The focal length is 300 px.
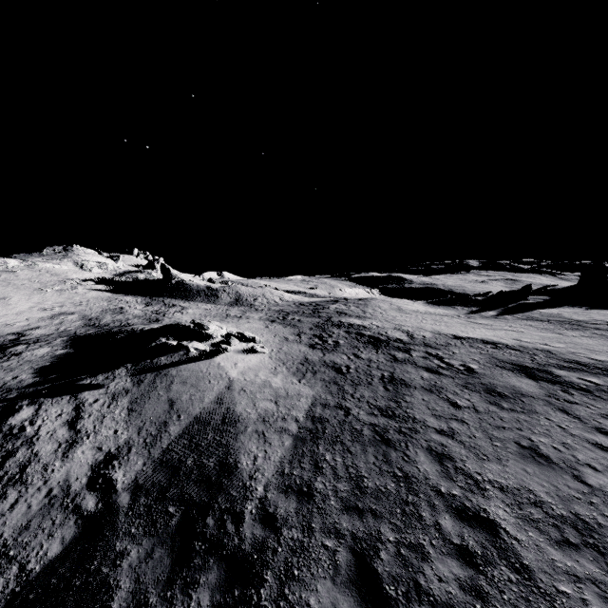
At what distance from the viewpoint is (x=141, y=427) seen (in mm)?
10883

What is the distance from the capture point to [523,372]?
45.8ft

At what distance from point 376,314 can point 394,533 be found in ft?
76.5

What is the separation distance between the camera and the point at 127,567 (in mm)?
6352

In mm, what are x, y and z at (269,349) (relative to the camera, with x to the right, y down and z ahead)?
(-2121, 2760, 18594)

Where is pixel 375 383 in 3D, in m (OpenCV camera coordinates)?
(3.19, 3.53, 13.53)

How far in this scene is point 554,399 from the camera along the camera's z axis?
11305 millimetres

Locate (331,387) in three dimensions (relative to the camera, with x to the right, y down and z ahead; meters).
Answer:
(1.20, 3.68, 13.46)

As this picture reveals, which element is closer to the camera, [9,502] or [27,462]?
[9,502]

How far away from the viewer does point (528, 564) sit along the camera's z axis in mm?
5602

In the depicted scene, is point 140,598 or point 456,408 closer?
point 140,598

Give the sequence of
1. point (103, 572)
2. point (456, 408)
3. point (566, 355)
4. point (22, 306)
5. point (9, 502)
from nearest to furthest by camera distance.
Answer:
point (103, 572) → point (9, 502) → point (456, 408) → point (566, 355) → point (22, 306)

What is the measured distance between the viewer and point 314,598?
5426mm

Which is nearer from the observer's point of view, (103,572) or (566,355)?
(103,572)

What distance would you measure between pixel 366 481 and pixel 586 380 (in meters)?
11.4

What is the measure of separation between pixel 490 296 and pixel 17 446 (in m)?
48.8

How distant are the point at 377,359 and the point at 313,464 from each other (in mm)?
8522

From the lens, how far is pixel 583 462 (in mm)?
7961

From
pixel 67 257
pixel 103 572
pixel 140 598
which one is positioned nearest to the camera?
pixel 140 598

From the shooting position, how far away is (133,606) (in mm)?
5621

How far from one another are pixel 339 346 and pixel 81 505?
13812 mm

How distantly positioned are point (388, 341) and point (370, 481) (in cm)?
1232

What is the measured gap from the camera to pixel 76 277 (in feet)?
165
